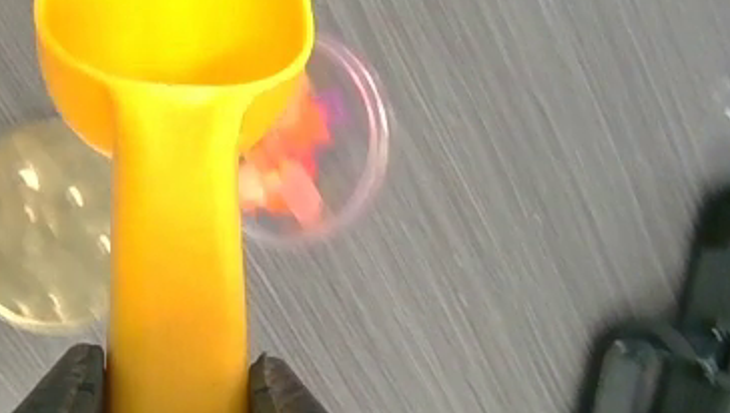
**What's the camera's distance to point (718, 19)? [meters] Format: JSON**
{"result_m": 0.566}

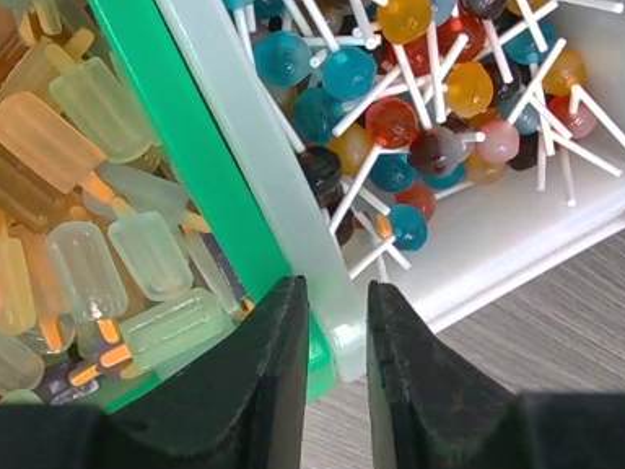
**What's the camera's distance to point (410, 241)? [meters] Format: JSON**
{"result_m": 0.207}

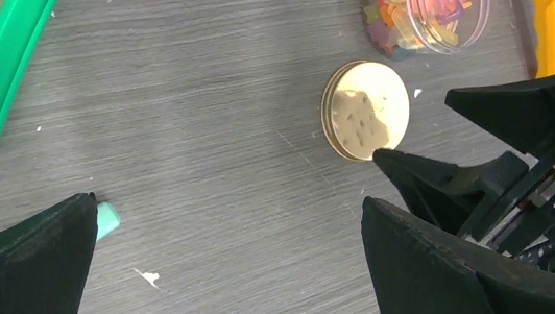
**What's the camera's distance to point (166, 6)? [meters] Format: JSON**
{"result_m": 0.304}

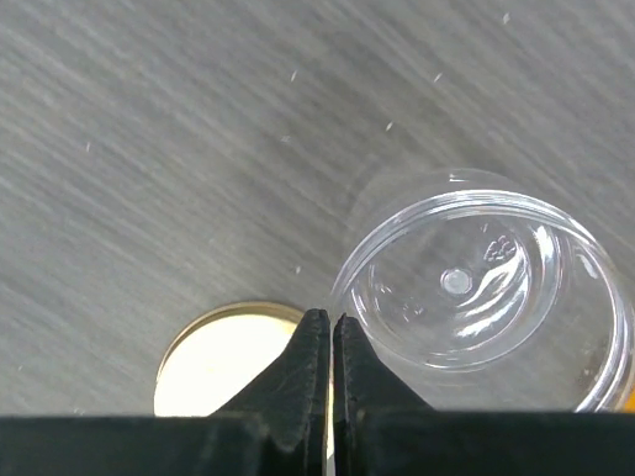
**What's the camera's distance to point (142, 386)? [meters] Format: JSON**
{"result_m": 0.231}

